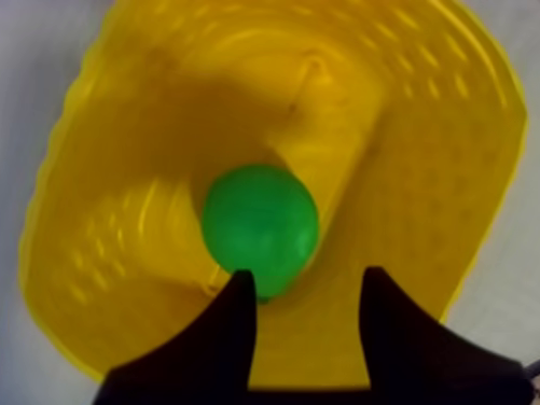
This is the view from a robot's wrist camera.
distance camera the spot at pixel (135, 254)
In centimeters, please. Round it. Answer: I'd say 24 centimeters.
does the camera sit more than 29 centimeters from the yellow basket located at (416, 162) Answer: no
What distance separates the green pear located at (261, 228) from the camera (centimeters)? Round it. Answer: I'd say 23 centimeters.
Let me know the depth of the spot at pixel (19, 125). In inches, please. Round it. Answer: Its depth is about 10 inches.
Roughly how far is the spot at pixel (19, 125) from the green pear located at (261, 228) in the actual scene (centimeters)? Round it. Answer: Around 19 centimeters.
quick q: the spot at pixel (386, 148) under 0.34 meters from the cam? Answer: yes
